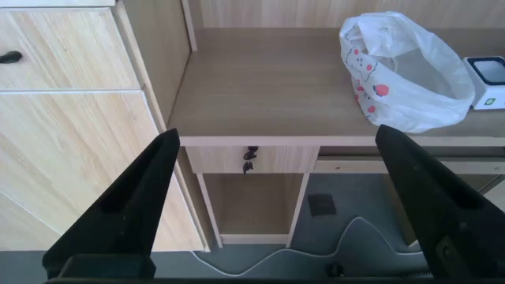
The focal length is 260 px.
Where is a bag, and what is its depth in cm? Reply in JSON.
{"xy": [414, 90], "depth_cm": 47.4}
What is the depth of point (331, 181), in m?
1.217
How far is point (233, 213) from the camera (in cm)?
101.5
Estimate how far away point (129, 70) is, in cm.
39.8
